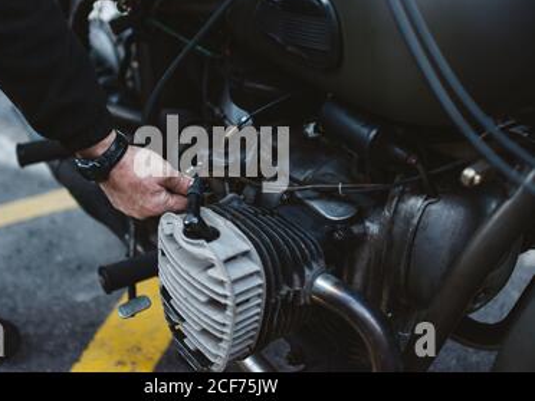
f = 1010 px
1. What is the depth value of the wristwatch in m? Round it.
1.5 meters
